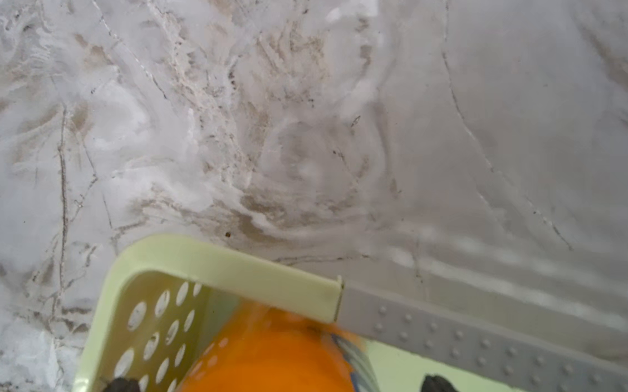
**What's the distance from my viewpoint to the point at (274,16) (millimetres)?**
186

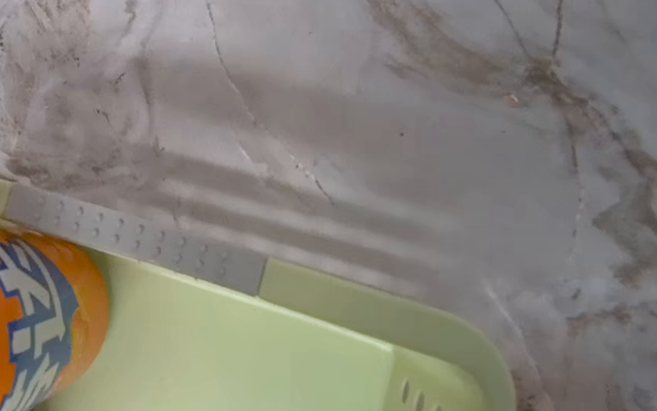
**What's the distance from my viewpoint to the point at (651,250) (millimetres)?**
241

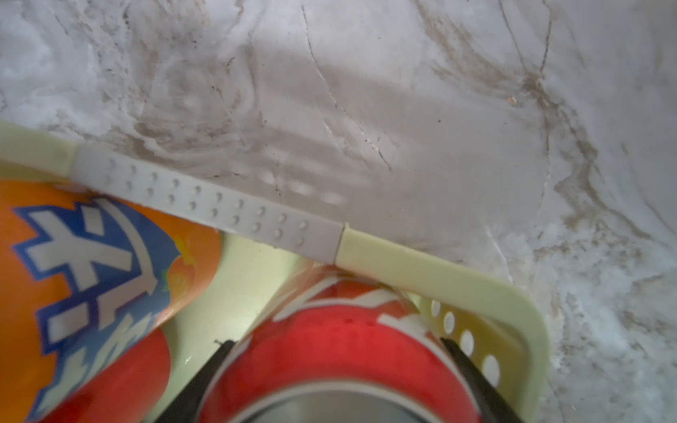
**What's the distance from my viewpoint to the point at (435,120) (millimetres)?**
154

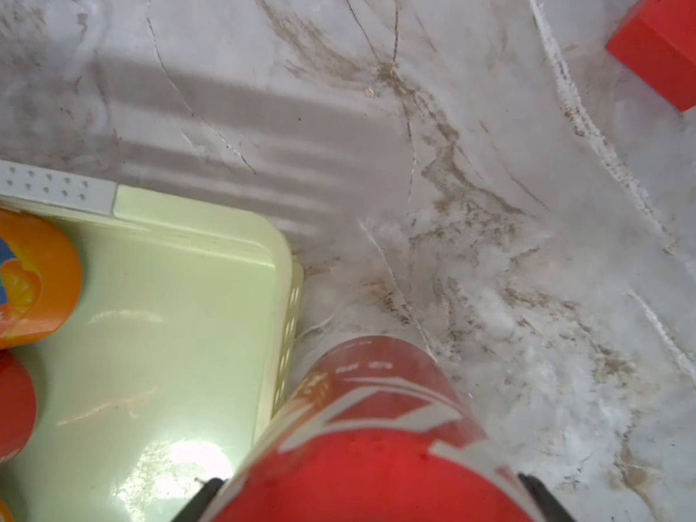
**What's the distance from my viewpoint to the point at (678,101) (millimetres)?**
210

